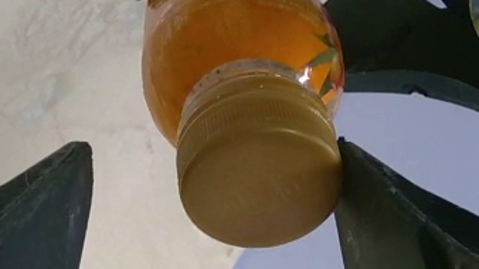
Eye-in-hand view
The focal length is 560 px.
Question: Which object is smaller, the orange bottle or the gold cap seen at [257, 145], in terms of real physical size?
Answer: the gold cap

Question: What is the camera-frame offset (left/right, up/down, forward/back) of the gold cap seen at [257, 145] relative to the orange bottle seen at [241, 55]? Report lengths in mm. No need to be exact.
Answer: right: 2 mm / down: 21 mm / back: 28 mm

